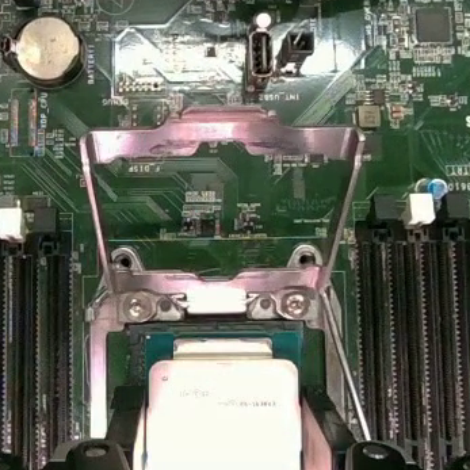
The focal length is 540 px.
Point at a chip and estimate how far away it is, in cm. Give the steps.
Position in the image: (434, 18)
Opposite edges: (415, 25), (451, 25)
Size in pixels = 451 - 415 = 36 px
Actual size ≈ 1.2 cm
Depth = focal length · actual size / size in pixels = 540 · 1.2 / 36 = 18.0 cm
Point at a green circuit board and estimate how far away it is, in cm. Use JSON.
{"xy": [398, 68], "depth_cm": 17.1}
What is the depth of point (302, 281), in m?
0.159
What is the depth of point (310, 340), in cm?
16.1
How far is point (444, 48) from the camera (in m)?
0.172
